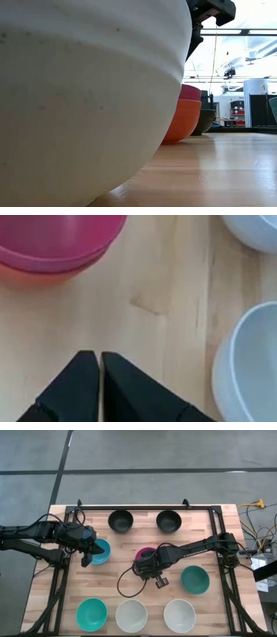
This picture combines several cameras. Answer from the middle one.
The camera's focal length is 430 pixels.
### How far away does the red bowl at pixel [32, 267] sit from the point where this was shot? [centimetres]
31.6 centimetres

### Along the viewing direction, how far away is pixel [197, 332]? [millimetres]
465 millimetres

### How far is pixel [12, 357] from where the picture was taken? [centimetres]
36.3 centimetres

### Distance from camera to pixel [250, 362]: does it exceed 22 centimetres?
yes

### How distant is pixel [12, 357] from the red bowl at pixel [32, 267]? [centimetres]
9.2 centimetres

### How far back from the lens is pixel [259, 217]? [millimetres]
472 millimetres

